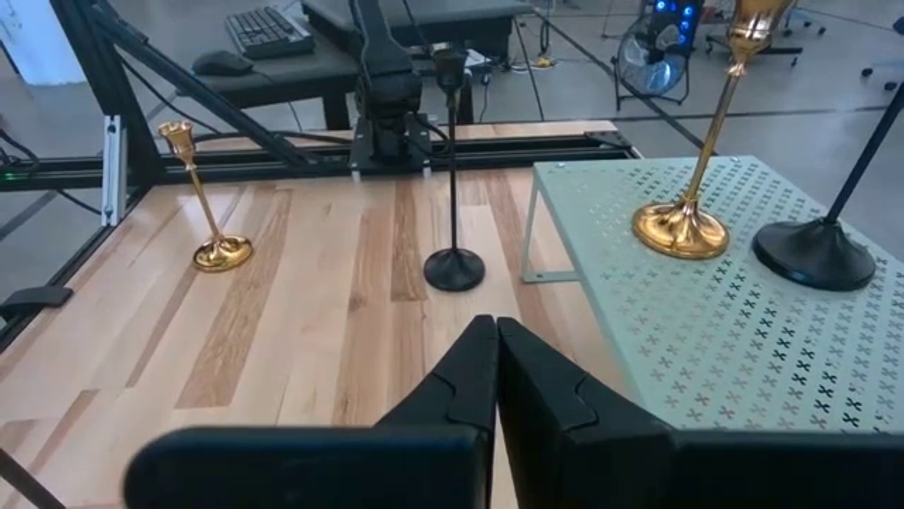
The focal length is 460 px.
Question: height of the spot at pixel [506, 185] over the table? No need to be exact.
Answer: 0 centimetres

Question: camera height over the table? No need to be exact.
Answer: 33 centimetres

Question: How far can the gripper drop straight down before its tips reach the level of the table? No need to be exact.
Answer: 25 centimetres

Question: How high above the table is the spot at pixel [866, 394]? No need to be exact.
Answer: 14 centimetres

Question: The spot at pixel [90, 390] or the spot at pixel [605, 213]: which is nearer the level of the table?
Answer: the spot at pixel [90, 390]

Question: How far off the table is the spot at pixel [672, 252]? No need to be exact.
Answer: 14 centimetres

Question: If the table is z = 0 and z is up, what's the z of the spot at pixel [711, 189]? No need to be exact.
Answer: 14 centimetres

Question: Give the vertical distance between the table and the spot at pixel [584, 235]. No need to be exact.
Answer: 14 centimetres

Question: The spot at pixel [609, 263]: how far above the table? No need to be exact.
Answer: 14 centimetres

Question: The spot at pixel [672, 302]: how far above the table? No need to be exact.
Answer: 14 centimetres

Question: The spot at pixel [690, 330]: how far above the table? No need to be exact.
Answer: 14 centimetres

